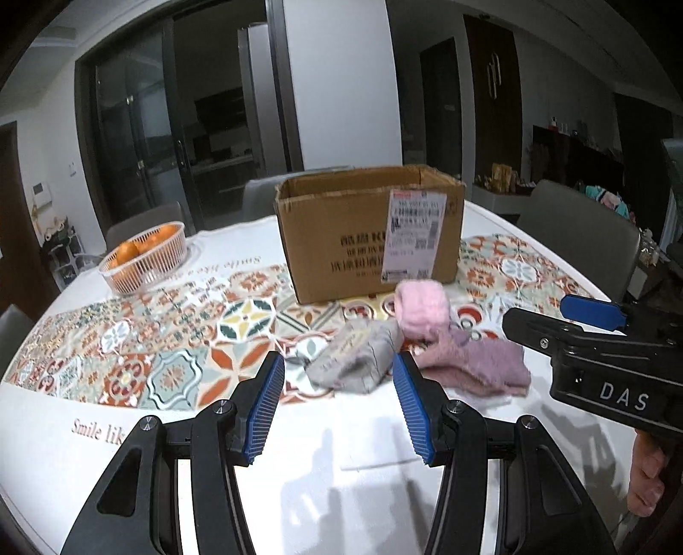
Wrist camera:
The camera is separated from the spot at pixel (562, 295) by 309 millimetres.
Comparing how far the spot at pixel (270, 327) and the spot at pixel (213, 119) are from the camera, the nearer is the spot at pixel (270, 327).
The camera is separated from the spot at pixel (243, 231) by 646 millimetres.
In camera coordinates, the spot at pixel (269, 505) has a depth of 151 millimetres.
